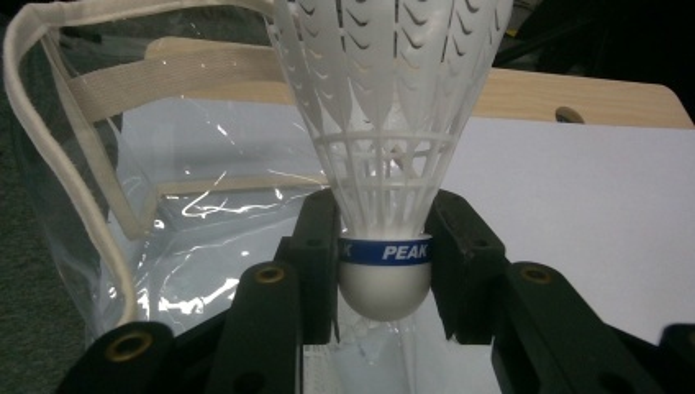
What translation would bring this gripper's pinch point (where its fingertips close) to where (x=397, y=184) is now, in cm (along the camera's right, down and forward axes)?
(0.2, -1.0, -3.0)

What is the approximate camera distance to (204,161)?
329 mm

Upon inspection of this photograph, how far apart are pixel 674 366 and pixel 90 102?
25.1 cm

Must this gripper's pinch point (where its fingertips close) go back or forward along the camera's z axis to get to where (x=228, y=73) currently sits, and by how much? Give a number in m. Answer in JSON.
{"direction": "forward", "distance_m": 0.131}

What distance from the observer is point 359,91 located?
0.075 m

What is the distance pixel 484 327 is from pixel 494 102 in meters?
0.463

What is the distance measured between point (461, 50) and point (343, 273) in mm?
58

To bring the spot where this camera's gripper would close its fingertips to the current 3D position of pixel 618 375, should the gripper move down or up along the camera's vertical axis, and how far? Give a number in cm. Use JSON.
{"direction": "down", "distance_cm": 1.7}

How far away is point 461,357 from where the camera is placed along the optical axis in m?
0.314

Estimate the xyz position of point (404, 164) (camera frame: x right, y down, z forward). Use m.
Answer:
(0.013, -0.007, 0.081)

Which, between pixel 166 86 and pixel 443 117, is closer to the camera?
pixel 443 117

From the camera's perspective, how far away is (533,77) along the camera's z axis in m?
0.519

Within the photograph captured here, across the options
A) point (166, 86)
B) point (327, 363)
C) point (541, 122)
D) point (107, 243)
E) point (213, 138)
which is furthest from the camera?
point (541, 122)

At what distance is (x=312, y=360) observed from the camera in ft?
0.936

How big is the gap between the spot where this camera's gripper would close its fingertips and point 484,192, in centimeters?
31.0

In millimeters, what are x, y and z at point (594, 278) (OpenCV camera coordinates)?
(265, 87, 380)

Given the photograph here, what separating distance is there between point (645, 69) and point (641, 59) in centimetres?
3.8

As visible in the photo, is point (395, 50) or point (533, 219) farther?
point (533, 219)

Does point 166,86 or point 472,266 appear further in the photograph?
point 166,86

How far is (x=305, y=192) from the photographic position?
0.337m

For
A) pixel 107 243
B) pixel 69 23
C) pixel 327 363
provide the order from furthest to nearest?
pixel 327 363 > pixel 69 23 > pixel 107 243

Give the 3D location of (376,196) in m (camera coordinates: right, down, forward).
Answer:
(0.007, 0.000, 0.085)

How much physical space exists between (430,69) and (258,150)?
0.293m

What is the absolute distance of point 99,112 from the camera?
199 mm

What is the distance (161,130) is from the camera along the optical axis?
0.332 metres

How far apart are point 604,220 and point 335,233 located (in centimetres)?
44.9

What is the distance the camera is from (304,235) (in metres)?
0.082
